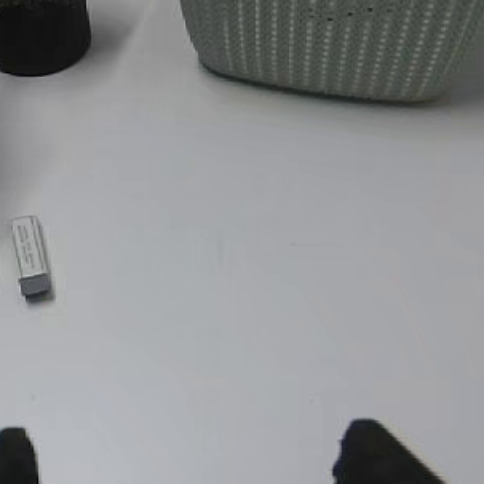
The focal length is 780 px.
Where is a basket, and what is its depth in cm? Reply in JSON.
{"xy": [328, 32], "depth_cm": 46.3}
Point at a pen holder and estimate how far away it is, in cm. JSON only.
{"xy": [29, 13], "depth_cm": 49.7}
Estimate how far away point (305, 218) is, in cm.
44.8
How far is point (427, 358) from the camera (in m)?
0.39
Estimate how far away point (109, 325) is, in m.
0.41
